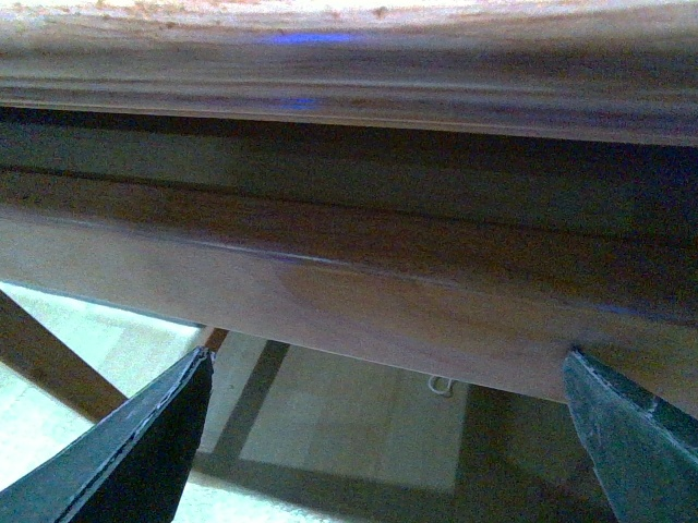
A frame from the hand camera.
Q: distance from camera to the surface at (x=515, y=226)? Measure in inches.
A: 4.1 inches
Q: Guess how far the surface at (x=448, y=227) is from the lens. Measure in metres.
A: 0.106 metres
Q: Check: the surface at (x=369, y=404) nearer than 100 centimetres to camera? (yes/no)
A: Yes
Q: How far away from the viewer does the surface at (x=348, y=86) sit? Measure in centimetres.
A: 6.8 centimetres
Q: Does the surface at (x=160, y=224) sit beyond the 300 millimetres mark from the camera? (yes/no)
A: No
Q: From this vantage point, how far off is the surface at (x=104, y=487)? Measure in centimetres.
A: 6.3 centimetres
